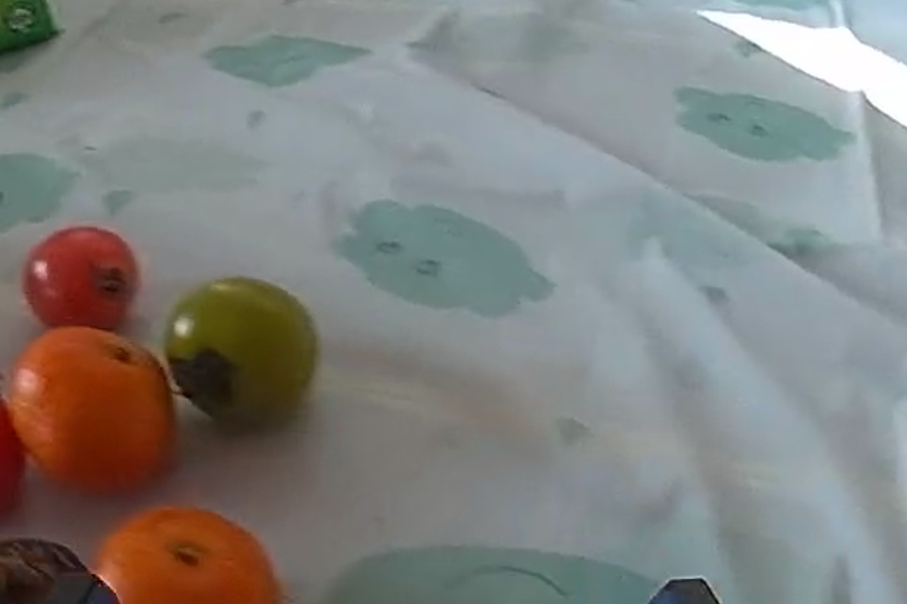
width of the green tomato @ (x=237, y=341)?
3.4 cm
From the camera, how far is the green tomato @ (x=237, y=341)?
21.2 cm
